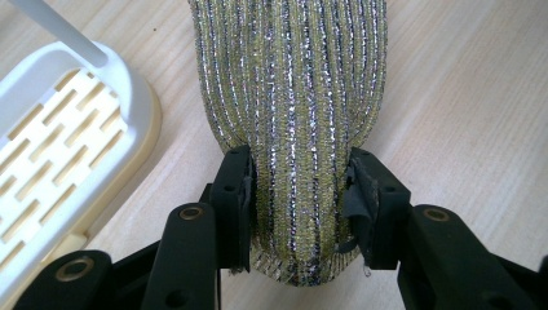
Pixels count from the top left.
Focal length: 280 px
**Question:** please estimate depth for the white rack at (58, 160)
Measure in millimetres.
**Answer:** It's about 128 millimetres away.

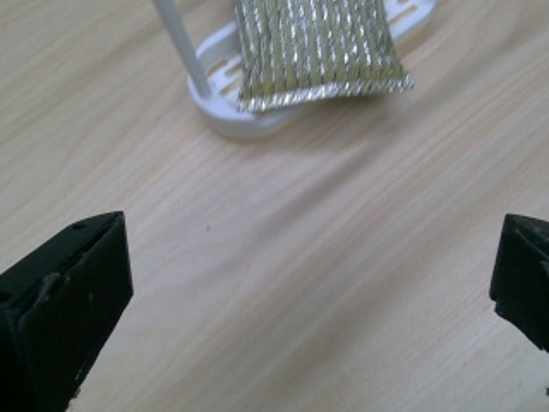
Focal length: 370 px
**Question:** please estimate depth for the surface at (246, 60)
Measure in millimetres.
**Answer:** It's about 210 millimetres away.

